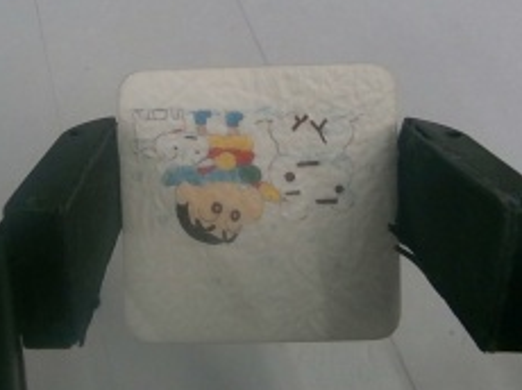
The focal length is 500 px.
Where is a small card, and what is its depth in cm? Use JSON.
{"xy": [257, 146], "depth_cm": 8.7}
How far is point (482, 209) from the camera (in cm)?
6.8
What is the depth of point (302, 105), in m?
0.088
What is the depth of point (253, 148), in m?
0.087
